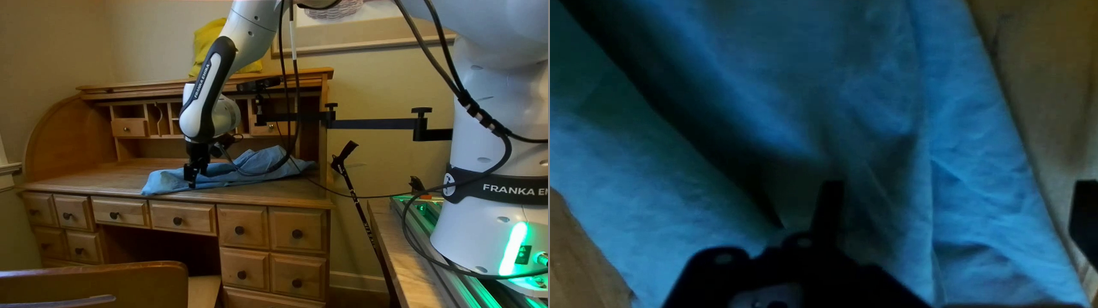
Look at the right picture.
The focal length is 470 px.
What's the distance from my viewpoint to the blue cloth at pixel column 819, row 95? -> 15.2 cm
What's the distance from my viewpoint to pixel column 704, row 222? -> 16.0 cm
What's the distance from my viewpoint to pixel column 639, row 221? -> 15.5 cm
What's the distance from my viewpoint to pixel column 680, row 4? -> 14.8 cm
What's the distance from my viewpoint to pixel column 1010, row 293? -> 18.7 cm
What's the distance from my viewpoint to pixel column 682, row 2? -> 14.7 cm
